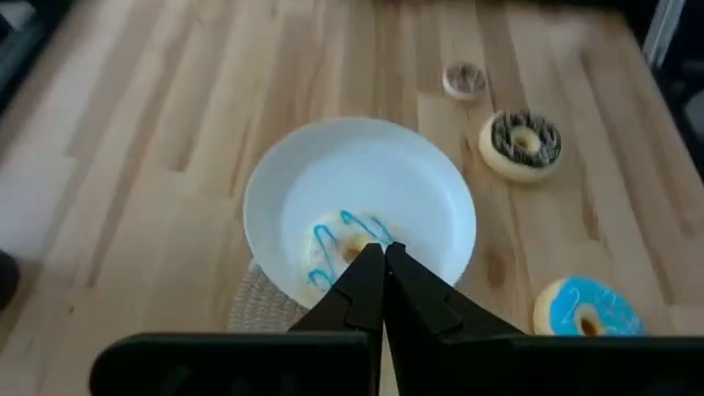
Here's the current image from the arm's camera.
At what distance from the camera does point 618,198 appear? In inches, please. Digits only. 14.5
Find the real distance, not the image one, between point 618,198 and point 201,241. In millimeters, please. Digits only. 415
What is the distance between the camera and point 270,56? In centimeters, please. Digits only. 41.6
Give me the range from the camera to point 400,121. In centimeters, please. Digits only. 38.8
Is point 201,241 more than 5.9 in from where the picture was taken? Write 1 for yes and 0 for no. 1
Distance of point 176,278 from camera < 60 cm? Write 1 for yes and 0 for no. 1
